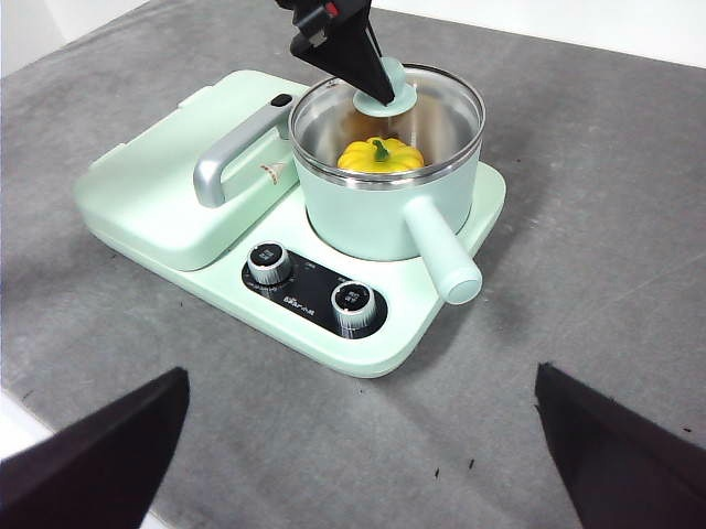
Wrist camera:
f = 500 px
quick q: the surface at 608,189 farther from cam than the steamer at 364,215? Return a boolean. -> True
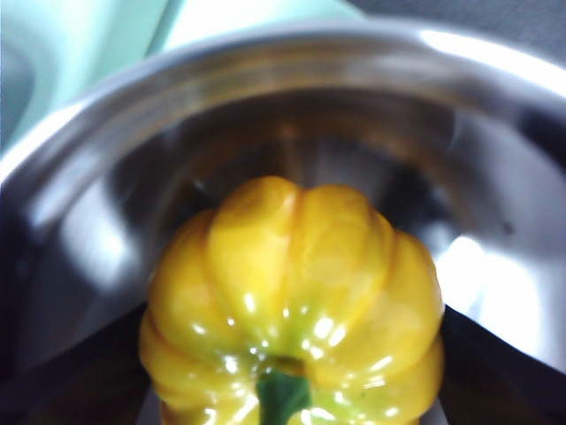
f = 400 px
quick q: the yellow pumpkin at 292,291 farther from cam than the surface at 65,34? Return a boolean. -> False
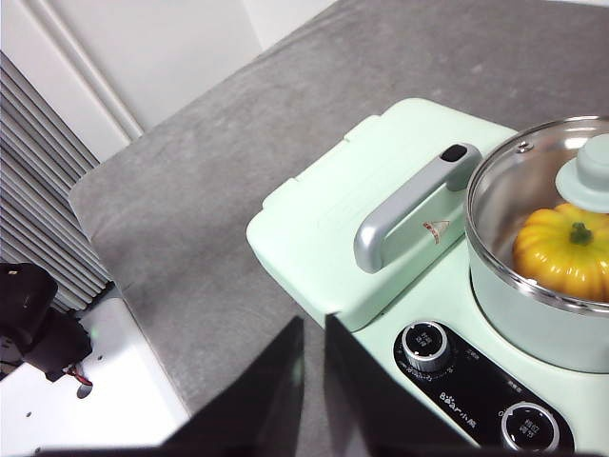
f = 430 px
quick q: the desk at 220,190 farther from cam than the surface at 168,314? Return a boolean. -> True
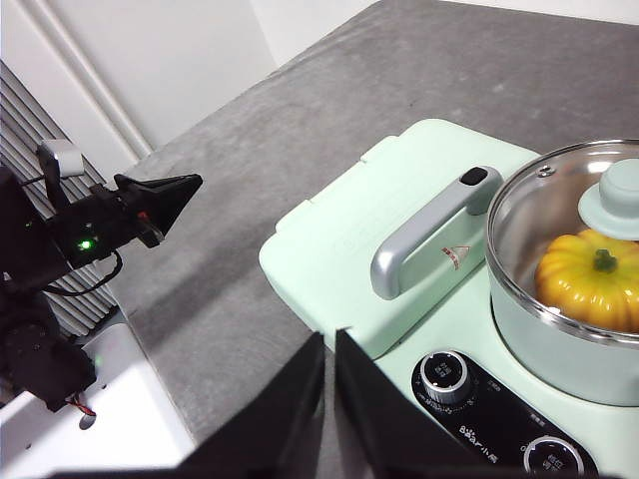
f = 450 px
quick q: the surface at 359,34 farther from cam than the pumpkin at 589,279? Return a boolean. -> True
